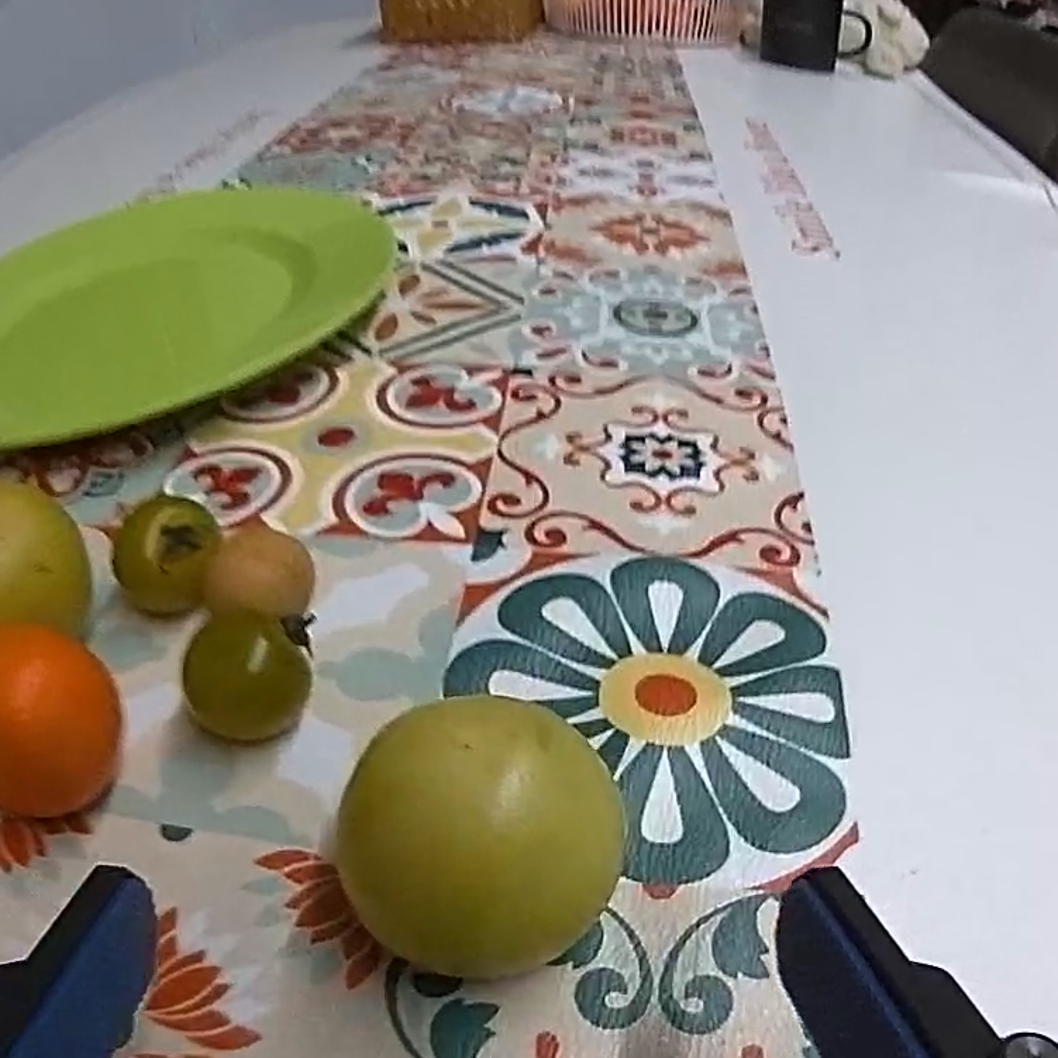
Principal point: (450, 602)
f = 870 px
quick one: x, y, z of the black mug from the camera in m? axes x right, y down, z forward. (0.338, -0.614, 0.679)
